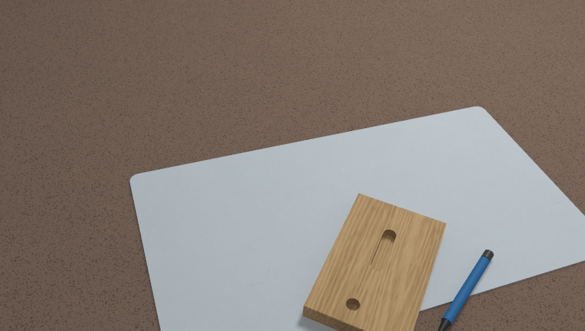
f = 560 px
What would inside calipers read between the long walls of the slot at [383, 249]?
1.3 cm
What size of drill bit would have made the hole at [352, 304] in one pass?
1.3 cm
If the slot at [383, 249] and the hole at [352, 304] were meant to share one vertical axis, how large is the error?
7.1 cm
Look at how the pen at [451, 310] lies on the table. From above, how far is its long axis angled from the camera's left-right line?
53°
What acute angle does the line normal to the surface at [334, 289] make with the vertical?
0°
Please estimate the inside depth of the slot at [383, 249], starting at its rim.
0.9 cm
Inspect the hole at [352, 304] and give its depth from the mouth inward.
0.9 cm
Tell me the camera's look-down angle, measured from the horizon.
44°
